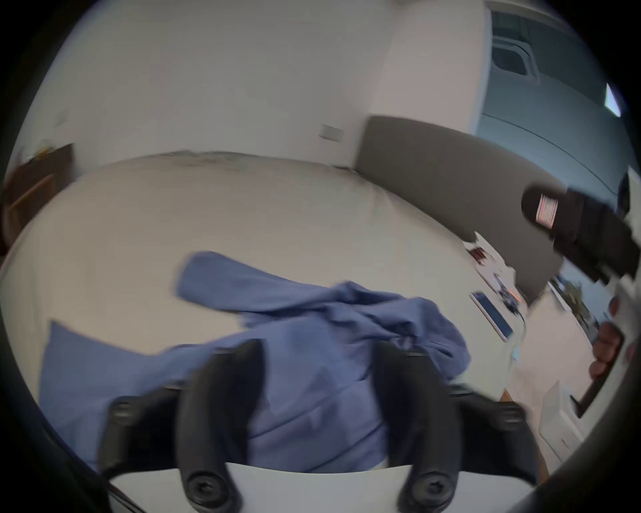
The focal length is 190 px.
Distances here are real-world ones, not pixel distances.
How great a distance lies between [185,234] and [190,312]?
0.182 metres

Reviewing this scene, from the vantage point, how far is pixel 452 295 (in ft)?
1.184

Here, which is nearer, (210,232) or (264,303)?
(264,303)

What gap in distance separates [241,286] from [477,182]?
990 mm

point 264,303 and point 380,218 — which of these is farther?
point 380,218

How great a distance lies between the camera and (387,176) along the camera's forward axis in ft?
3.715

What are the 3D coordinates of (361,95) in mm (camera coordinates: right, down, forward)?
(311, -1246, 1088)

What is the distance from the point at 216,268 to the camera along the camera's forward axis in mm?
236

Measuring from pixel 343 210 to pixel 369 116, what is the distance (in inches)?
46.28

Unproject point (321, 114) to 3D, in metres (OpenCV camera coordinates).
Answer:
(0.001, -1.016, 1.101)

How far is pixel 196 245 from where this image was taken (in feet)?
0.915

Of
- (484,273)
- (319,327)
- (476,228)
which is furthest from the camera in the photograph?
(476,228)

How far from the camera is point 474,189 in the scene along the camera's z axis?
64.9cm

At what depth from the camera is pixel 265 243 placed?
1.103ft

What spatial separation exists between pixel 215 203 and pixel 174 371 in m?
0.415

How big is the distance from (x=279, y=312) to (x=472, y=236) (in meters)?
0.905

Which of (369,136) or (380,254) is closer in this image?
(380,254)

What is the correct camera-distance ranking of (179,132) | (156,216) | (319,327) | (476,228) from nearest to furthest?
(319,327), (156,216), (476,228), (179,132)

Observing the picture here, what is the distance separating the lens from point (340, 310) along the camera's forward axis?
18.6 cm

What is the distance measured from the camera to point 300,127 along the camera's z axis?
1.112 meters

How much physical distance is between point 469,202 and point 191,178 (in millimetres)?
1160

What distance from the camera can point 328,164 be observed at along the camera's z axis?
54.19 inches

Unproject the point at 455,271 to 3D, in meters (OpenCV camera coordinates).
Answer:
(0.393, 0.041, 0.464)
